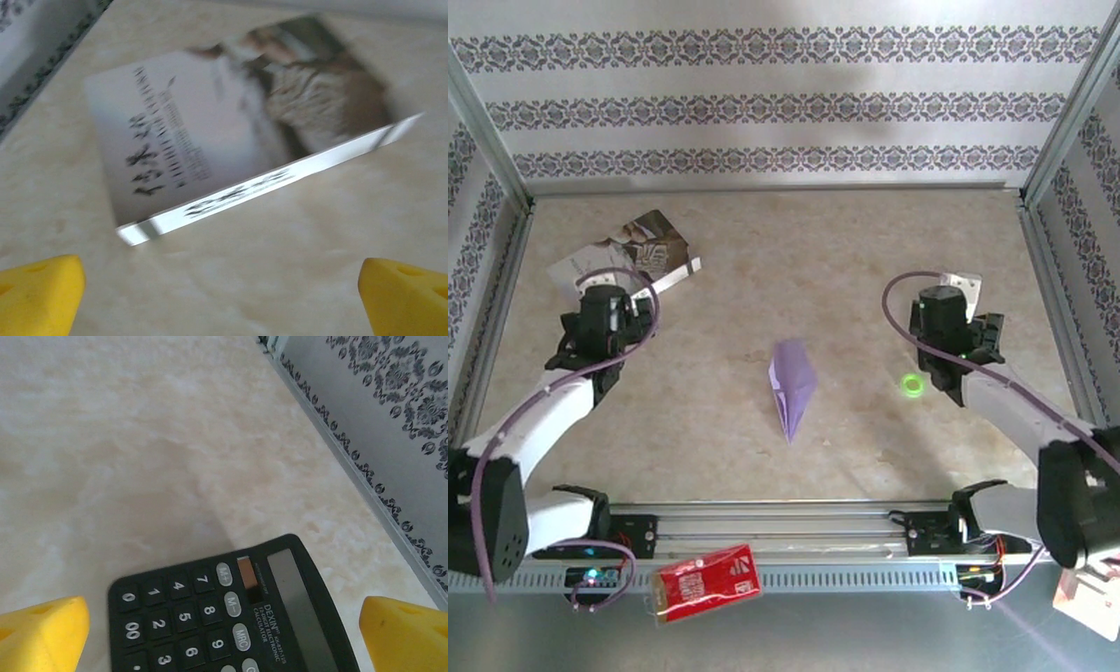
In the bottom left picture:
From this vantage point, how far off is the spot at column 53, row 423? 0.267 m
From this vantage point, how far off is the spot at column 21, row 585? 0.190 m
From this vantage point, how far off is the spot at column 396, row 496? 0.347 m
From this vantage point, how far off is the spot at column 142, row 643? 0.175 m
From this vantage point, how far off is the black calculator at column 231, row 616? 0.186 m
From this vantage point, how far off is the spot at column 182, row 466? 0.276 m
